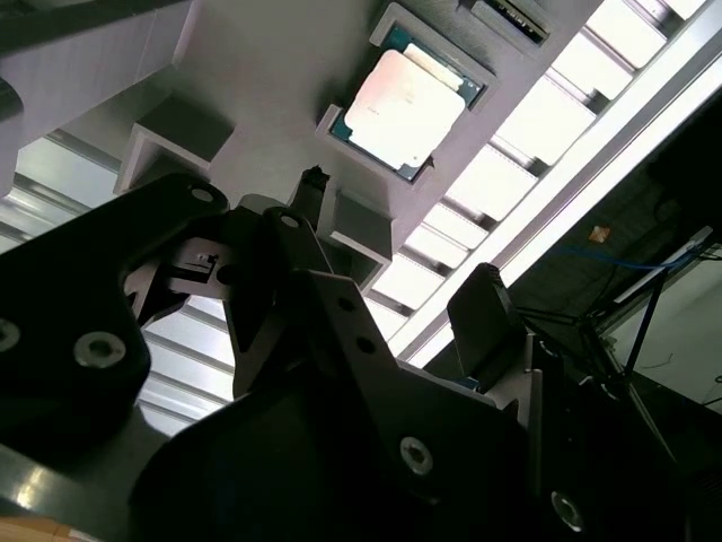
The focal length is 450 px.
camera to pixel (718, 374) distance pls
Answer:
132.9 cm
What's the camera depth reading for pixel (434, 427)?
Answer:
7.5 cm
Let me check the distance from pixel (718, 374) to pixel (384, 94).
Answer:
161.0 cm
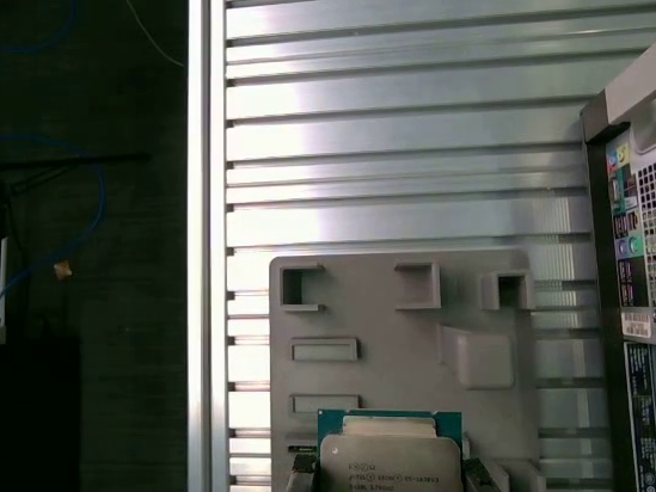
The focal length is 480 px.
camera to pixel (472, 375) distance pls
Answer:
25.4 cm
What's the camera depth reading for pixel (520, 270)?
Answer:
36.7 cm
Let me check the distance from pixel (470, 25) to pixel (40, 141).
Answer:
143.5 cm
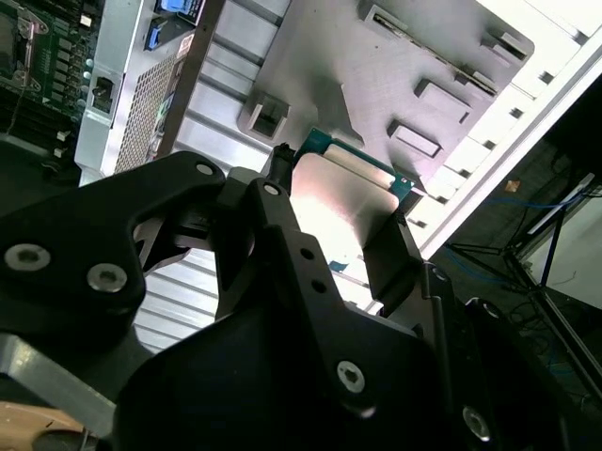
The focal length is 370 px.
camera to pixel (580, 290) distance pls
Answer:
149.4 cm
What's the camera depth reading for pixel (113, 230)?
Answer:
7.6 cm
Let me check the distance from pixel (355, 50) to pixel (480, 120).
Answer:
15.6 cm
